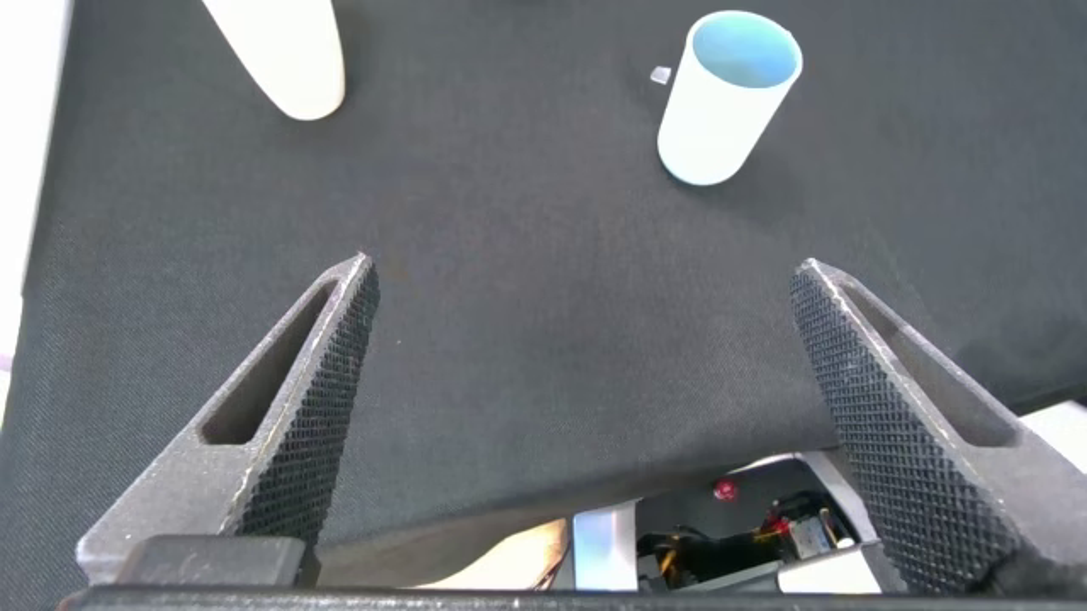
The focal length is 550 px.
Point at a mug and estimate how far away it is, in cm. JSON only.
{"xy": [726, 95], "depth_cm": 33.0}
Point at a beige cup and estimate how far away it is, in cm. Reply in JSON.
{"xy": [281, 51], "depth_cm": 35.7}
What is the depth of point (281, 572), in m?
0.063
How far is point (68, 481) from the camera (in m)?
0.300
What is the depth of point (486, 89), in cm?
44.7
